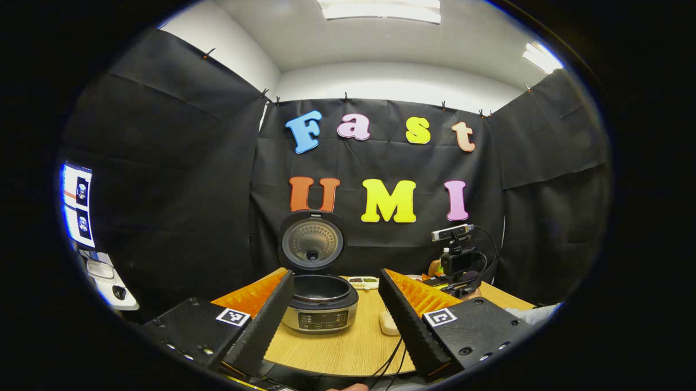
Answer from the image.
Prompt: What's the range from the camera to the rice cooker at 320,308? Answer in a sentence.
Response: Its depth is about 346 mm.

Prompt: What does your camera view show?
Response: A fisheye view shows an open rice cooker on a wooden table between two gripper fingers, with black curtains behind it carrying colourful letters that spell "Fast UMI".

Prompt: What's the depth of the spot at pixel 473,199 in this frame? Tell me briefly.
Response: Somewhere near 968 mm.

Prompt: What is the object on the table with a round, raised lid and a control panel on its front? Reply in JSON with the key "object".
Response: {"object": "rice cooker"}

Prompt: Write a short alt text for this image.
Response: Gripper fingers frame an open appliance on a table in front of a black curtain with colourful letters.

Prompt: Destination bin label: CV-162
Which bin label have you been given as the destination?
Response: The destination bin label is CV-162.

